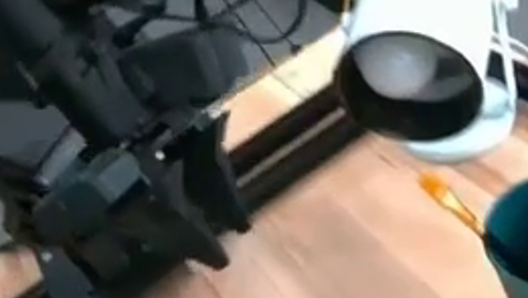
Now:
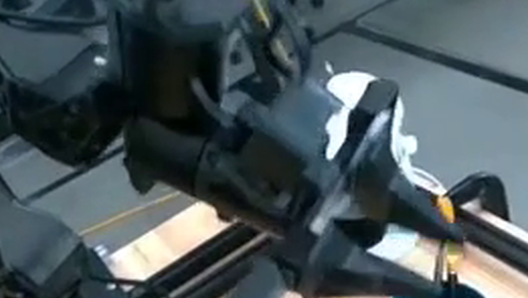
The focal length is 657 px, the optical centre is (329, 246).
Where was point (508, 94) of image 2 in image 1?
out of view
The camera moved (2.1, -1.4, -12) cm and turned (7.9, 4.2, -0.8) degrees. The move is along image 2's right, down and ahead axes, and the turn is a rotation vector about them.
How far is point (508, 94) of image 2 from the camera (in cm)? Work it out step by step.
Same point in image 1: out of view, so can't triangulate
Depth ≈ 244.1 cm
